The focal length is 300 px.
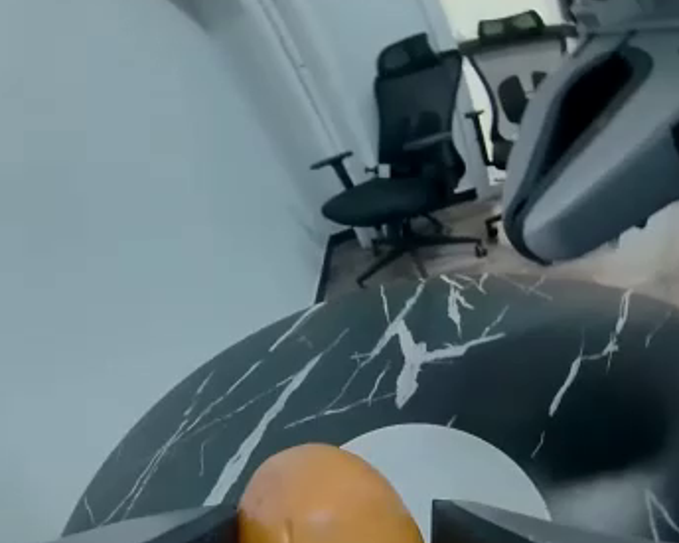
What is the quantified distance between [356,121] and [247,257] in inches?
36.44

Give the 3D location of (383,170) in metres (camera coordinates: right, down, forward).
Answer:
(0.230, -0.536, 1.599)

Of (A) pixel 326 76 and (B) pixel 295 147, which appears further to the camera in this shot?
(B) pixel 295 147

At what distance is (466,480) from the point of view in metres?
0.123

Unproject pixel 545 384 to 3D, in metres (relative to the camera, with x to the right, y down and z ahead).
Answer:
(0.133, 0.065, 0.158)

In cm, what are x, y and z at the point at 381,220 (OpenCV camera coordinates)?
(17.6, -21.8, 127.4)

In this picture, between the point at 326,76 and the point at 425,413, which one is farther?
the point at 326,76

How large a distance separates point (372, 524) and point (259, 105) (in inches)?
79.02

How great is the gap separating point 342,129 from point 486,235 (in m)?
0.937

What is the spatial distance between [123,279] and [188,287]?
0.663ft

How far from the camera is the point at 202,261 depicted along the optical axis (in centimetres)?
88.2

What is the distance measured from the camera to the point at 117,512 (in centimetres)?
20.0

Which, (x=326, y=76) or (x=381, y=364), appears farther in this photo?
(x=326, y=76)

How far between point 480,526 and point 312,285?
158.2 centimetres

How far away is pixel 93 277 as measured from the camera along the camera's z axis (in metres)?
0.536

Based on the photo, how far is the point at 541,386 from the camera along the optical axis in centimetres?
15.8

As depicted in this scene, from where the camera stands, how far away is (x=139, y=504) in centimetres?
19.9

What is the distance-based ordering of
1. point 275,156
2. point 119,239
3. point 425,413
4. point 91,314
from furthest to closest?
point 275,156, point 119,239, point 91,314, point 425,413

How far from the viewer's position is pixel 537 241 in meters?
0.095

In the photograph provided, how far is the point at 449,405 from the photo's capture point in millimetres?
175

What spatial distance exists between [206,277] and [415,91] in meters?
1.267

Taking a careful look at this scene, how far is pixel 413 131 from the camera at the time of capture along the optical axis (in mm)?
1419

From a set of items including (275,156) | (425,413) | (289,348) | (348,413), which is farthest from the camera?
(275,156)
